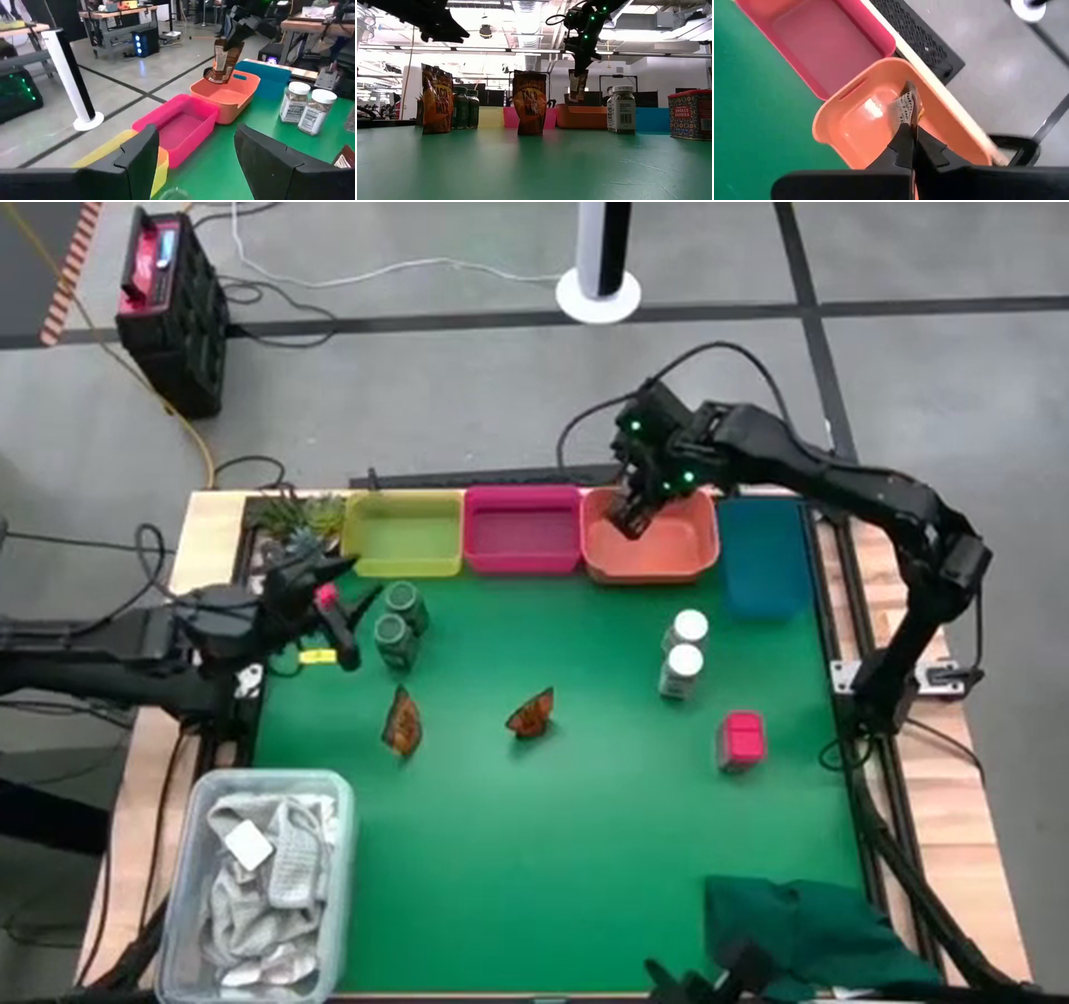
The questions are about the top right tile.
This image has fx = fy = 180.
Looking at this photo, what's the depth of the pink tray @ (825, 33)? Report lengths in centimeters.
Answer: About 29.8 cm
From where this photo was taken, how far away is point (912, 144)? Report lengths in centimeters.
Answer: About 7.8 cm
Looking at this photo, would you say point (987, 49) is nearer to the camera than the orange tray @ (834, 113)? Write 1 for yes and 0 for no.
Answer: 0
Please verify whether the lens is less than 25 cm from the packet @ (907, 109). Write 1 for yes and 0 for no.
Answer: 1
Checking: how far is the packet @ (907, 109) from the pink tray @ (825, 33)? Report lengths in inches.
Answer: About 9.8 in
